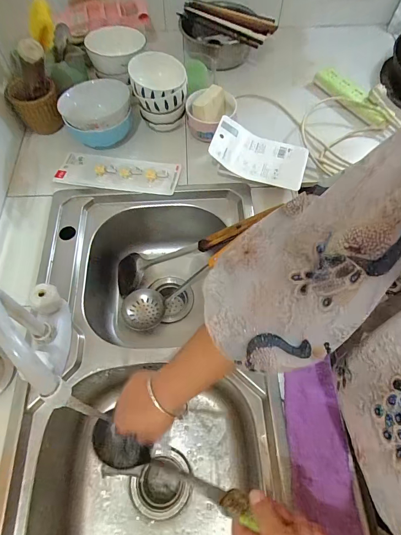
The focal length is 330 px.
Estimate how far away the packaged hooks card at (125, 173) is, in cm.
68.3
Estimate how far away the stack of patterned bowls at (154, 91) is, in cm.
68.5
